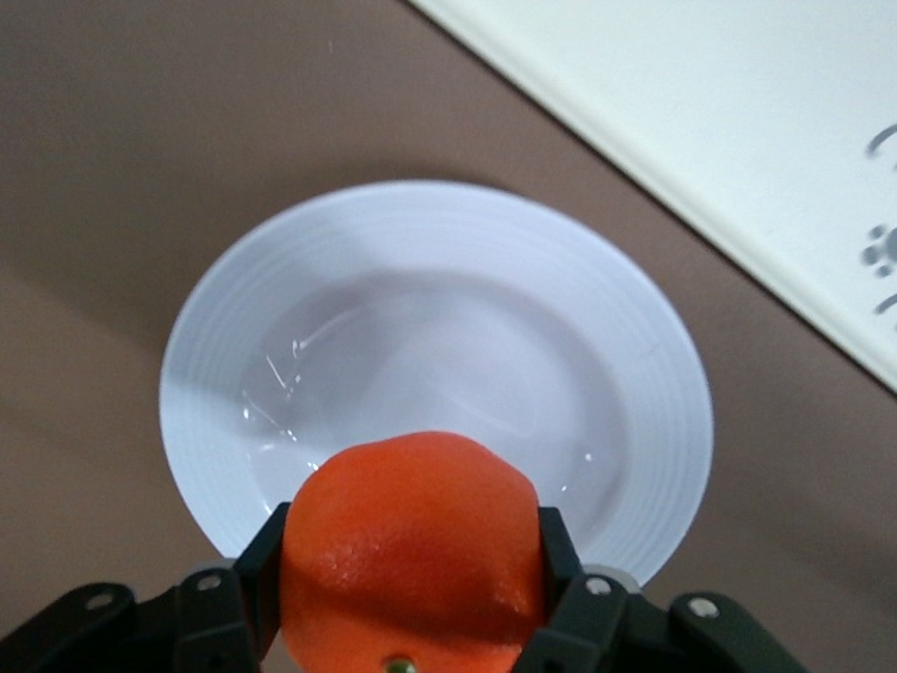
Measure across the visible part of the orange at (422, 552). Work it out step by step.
Physical span: about 6.0 cm
Edges: (283, 552), (540, 552)
Apparent span = 540 - 283 = 257 px
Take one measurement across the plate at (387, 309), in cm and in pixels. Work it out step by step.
Physical span: about 20.8 cm
Edges: (165, 358), (709, 392)
Apparent span = sqrt((709 - 165)^2 + (392 - 358)^2) = 545 px
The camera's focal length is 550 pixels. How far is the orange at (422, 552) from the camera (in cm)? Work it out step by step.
Distance = focal length * physical span / apparent span = 550 * 6.0 / 257 = 12.8 cm
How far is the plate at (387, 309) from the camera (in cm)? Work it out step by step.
Distance = focal length * physical span / apparent span = 550 * 20.8 / 545 = 21.0 cm
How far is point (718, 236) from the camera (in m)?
0.201
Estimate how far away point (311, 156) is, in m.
0.205
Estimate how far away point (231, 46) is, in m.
0.192
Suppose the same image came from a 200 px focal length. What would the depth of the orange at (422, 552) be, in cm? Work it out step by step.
Distance = focal length * physical span / apparent span = 200 * 6.0 / 257 = 4.7 cm
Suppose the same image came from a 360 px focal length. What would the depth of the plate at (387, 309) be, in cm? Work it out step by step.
Distance = focal length * physical span / apparent span = 360 * 20.8 / 545 = 13.7 cm
